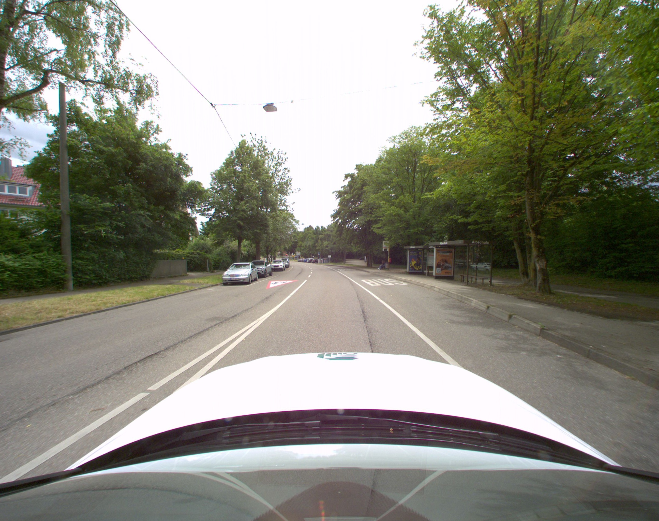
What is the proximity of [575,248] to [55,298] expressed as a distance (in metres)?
24.5

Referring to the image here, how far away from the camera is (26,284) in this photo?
980 centimetres

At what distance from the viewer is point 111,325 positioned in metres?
6.15

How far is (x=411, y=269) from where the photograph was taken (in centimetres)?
2201

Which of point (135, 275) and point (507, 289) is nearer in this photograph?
point (507, 289)

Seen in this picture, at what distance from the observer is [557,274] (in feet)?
50.2

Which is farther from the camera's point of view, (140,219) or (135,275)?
(135,275)

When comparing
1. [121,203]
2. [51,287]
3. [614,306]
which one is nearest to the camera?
[614,306]

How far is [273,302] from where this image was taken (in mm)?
8960

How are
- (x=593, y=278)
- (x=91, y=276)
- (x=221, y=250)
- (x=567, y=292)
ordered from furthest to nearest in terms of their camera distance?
(x=221, y=250)
(x=593, y=278)
(x=91, y=276)
(x=567, y=292)

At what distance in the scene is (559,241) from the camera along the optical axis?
1496 cm

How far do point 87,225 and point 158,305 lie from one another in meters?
7.21

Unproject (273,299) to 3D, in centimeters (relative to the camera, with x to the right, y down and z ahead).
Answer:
(-238, 157, 966)

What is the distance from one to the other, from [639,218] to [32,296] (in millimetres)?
26414

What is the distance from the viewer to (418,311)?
698 cm

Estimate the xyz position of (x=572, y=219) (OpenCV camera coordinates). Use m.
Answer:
(13.32, -2.15, 13.76)

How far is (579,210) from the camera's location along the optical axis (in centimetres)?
1454

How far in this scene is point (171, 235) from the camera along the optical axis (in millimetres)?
16371

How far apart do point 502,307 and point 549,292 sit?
399cm

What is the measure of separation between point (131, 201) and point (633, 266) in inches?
994

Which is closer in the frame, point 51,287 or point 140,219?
point 51,287

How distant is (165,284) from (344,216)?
29.4 meters

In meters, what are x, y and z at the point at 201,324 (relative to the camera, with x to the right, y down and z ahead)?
(-3.33, 1.61, 6.18)
